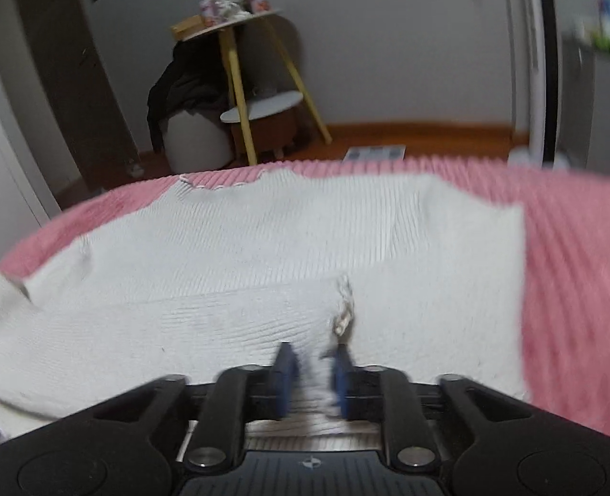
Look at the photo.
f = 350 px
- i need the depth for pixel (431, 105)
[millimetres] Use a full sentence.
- Pixel (431, 105) appears at a camera distance of 1428 mm.
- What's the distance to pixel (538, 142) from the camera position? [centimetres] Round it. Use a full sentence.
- The camera is separated from pixel (538, 142) by 108 cm.
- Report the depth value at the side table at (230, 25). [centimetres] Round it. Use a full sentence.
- The estimated depth of the side table at (230, 25) from the camera is 116 cm.
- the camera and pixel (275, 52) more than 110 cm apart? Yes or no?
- Yes
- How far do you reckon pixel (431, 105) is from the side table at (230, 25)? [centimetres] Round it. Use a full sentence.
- Measured in 3D, the distance from pixel (431, 105) to the side table at (230, 25) is 91 cm.
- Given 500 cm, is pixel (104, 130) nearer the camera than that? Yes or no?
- Yes
